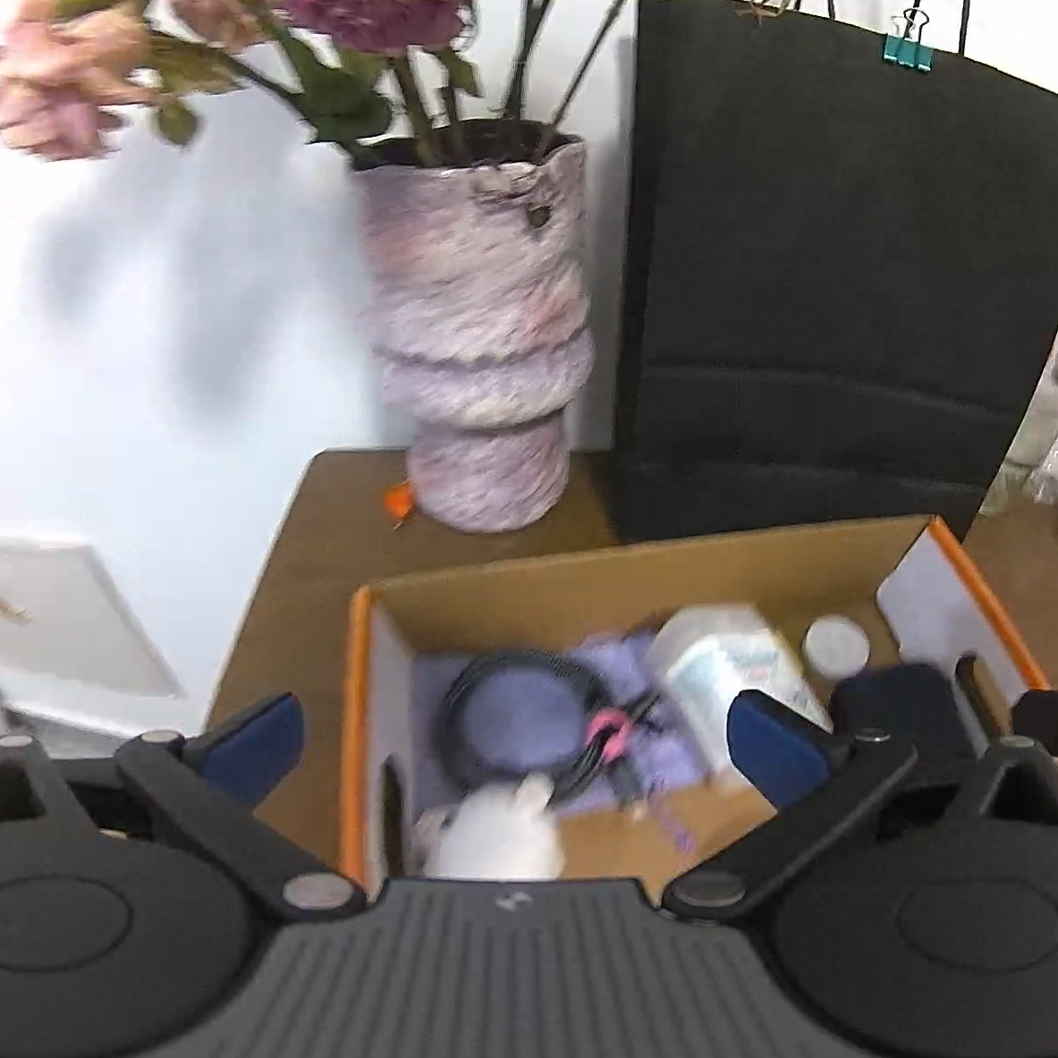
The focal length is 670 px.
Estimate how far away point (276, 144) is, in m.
0.37
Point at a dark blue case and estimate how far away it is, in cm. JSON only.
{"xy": [894, 703], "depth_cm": 30.0}
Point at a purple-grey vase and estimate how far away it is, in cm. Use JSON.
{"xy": [483, 336], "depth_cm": 32.7}
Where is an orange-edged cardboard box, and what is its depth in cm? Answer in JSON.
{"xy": [617, 560], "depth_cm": 33.3}
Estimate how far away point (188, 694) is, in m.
0.90
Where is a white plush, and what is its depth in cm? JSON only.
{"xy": [501, 837], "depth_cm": 25.0}
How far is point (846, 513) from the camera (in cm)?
40.4
